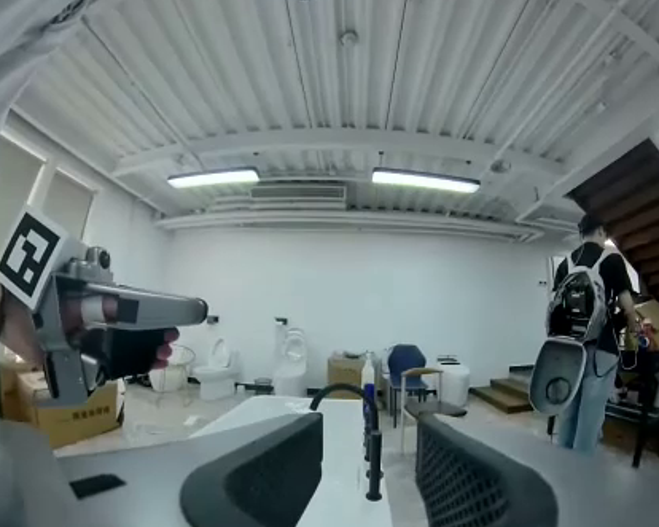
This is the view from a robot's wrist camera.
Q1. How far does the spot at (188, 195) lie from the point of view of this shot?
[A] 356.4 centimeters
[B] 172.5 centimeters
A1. [A] 356.4 centimeters

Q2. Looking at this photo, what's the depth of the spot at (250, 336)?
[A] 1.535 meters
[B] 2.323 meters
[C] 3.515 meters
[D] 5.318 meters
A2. [C] 3.515 meters

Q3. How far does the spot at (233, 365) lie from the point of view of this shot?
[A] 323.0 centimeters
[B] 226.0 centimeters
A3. [A] 323.0 centimeters

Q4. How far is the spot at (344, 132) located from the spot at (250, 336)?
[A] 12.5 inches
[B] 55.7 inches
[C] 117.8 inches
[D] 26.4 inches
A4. [C] 117.8 inches

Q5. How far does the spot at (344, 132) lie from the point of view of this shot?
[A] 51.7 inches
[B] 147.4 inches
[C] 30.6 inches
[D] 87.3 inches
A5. [D] 87.3 inches

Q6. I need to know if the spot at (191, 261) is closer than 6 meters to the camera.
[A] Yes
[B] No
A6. [A] Yes

